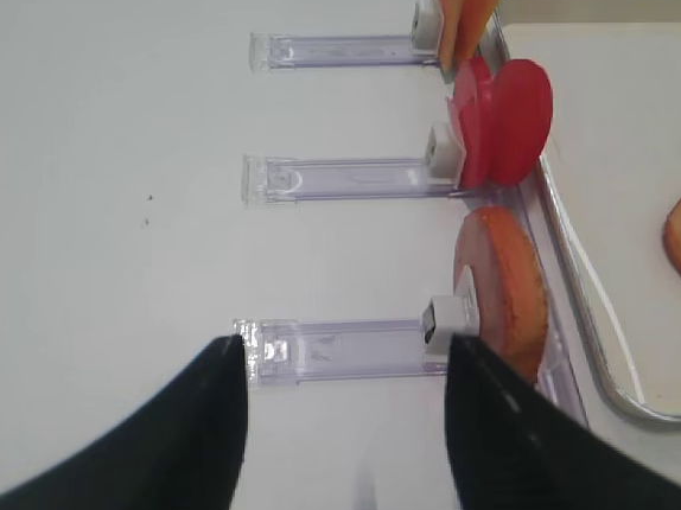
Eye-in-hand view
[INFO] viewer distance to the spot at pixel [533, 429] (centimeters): 8.3
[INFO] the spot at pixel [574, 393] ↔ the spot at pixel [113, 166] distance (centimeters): 33.0
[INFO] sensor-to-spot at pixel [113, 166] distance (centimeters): 40.9
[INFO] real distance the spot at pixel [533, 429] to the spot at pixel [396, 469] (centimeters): 23.7
